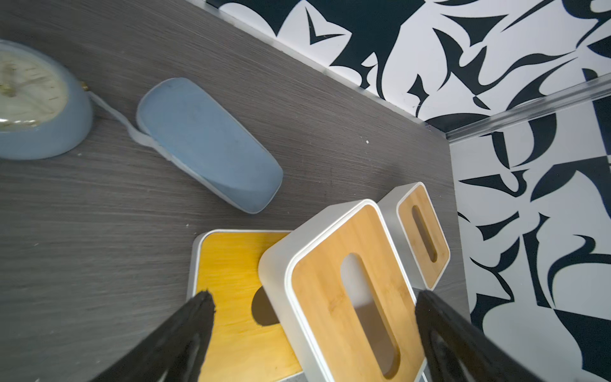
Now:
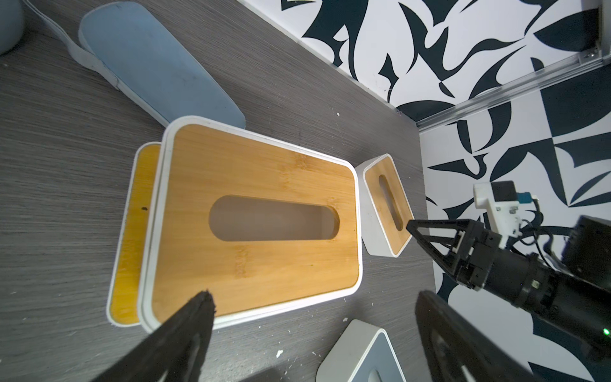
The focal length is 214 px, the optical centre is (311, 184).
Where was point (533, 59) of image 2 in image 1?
[584, 70]
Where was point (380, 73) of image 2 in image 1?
[409, 91]
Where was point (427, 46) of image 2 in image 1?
[461, 65]
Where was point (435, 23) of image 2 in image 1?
[472, 43]
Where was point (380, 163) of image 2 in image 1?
[413, 193]
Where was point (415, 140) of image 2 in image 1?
[445, 154]
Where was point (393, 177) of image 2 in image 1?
[426, 206]
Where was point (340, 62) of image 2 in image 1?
[367, 85]
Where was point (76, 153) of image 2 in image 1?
[138, 226]
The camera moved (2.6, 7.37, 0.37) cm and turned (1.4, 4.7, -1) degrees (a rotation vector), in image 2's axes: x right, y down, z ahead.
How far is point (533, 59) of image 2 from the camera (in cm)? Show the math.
In image 1: (584, 70)
Lens distortion: small, but non-square pixels can throw off triangulation
Depth ≈ 52.9 cm
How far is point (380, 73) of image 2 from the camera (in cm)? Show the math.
In image 1: (409, 91)
Lens distortion: small, but non-square pixels can throw off triangulation
Depth ≈ 57.5 cm
